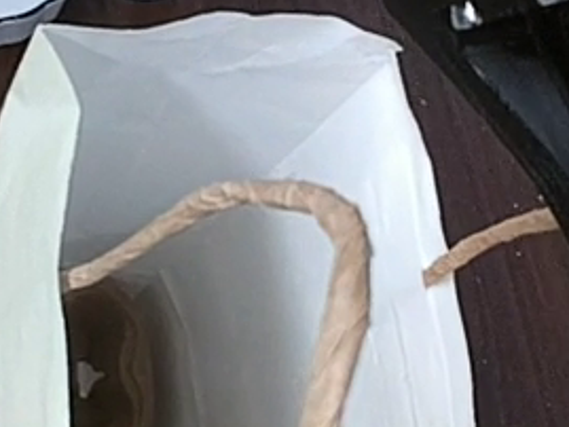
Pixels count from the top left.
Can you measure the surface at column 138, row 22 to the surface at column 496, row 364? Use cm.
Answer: My estimate is 36 cm.
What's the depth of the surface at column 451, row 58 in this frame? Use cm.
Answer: The surface at column 451, row 58 sits about 12 cm away.
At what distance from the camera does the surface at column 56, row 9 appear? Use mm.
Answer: It's roughly 472 mm from the lens.
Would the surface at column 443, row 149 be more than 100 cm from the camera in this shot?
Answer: No.
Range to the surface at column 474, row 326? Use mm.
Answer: 496 mm, roughly.
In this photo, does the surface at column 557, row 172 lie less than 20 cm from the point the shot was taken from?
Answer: Yes.
